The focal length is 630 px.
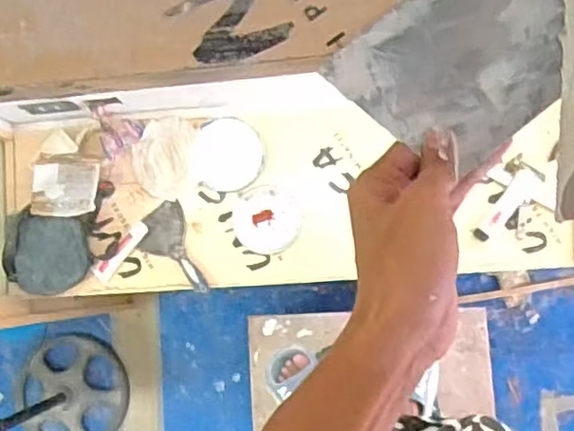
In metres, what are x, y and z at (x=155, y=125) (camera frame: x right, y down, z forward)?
(-0.314, -0.214, 1.494)

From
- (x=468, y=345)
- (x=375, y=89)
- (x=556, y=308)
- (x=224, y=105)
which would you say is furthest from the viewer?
(x=556, y=308)

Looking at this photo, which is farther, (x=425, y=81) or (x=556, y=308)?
(x=556, y=308)

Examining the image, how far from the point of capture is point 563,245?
4.556 ft

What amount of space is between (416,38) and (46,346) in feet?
7.312

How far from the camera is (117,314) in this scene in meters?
2.305

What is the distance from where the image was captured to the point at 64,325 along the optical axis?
2.278m

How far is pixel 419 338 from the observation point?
0.306 m

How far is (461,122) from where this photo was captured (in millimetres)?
357

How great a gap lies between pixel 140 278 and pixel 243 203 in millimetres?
300

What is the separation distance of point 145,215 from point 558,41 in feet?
4.035

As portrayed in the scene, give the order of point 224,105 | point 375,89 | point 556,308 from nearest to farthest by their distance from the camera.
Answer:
point 375,89 < point 224,105 < point 556,308

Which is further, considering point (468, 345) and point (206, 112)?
point (468, 345)

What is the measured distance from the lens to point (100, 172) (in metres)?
1.465

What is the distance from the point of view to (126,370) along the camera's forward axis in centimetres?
233.1

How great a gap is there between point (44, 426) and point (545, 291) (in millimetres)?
1872

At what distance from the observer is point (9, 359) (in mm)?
2379

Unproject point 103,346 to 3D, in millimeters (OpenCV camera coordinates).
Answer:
(-682, 489, 2328)

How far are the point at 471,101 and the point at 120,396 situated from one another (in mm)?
2222

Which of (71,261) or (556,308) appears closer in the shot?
(71,261)

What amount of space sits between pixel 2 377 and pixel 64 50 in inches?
91.61

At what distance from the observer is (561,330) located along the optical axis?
2.219m

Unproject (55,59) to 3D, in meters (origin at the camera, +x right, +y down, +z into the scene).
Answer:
(-0.142, -0.096, 0.382)
